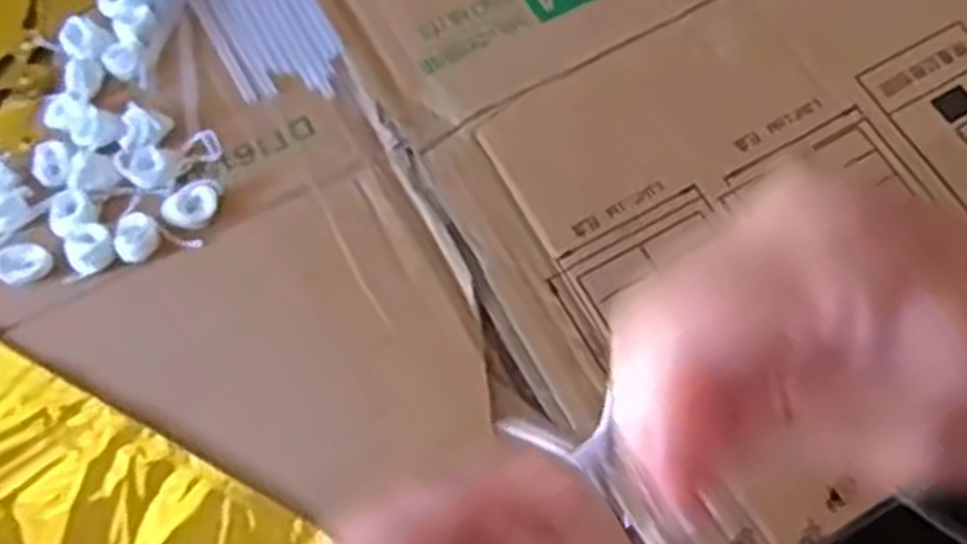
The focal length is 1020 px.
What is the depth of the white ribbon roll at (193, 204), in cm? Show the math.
Opposite edges: (159, 206), (219, 205)
Actual span: about 2.7 cm
Span in pixels = sqrt((219 - 159)^2 + (206 - 205)^2) = 60 px
Depth = focal length * actual span / span in pixels = 1020 * 2.7 / 60 = 45.9 cm
